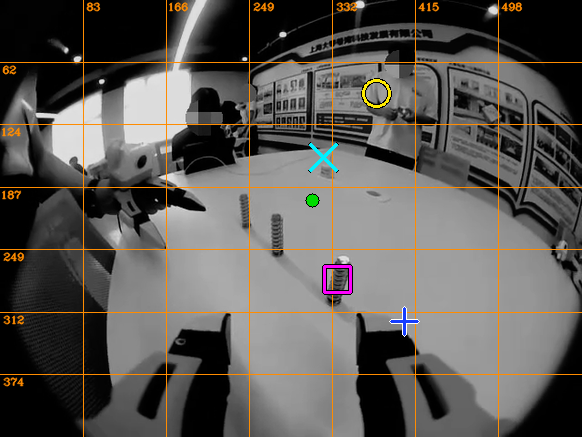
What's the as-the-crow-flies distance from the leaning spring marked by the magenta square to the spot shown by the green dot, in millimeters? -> approx. 276 mm
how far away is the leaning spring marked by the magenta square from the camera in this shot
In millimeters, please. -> approx. 169 mm
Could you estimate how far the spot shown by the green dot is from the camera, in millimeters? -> approx. 425 mm
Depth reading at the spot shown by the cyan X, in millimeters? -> approx. 901 mm
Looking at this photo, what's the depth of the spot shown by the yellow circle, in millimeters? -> approx. 1105 mm
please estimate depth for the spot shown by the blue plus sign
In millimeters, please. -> approx. 159 mm
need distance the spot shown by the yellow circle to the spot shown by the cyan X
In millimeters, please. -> approx. 844 mm
